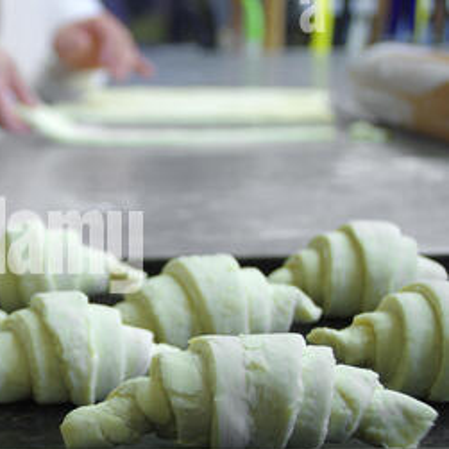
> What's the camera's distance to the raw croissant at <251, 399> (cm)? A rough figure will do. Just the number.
50
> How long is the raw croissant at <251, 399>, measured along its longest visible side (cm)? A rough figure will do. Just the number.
14
